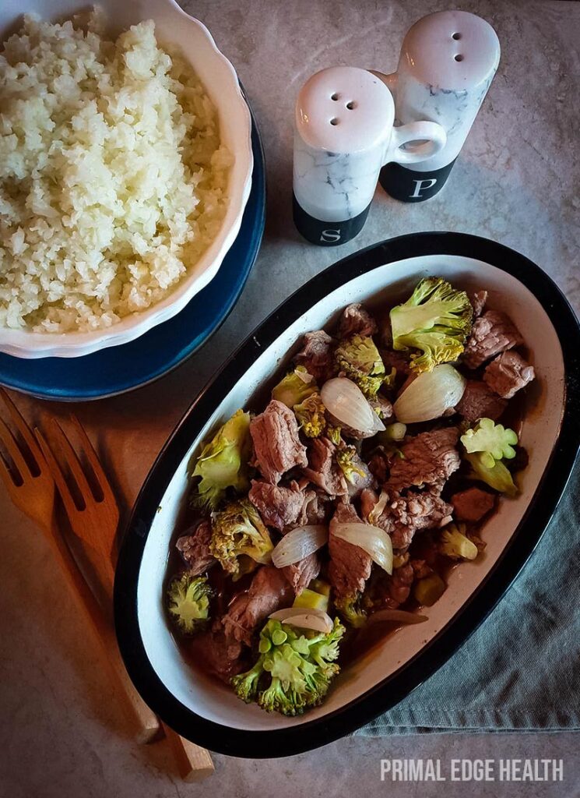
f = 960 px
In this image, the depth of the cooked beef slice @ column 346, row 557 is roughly four hundred fifty-six millimetres.
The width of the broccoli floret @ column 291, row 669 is forty-three millimetres.
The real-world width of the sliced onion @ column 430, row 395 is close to twenty-two millimetres.
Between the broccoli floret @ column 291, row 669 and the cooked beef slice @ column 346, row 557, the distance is fifty-seven millimetres.
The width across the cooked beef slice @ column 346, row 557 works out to eighteen millimetres.
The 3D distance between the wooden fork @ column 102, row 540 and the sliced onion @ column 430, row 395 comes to one hundred eighty-three millimetres.
